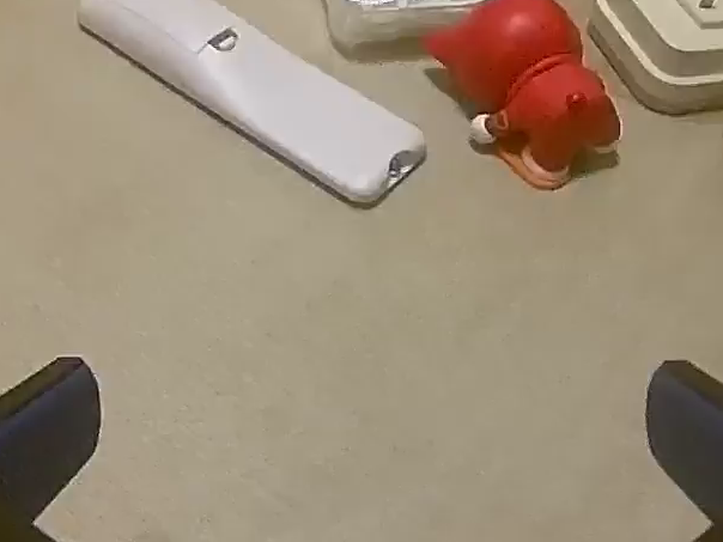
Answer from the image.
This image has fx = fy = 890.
Is the white charger at (681, 38)'s center x pixel coordinate less than the white remote at (149, 17)'s?
A: yes
B: no
B: no
Pulling the white charger at (681, 38) toward the side edge of the photo it's farthest from: right or left?
A: left
B: right
A: left
In an unmirrored copy of the camera image, which side of the white remote at (149, 17) would the red figurine at (515, 54) appear on: right or left?
A: left
B: right
B: right
Would turning the camera left swing it toward or away from the red figurine at (515, 54)?
A: toward
B: away from
B: away from
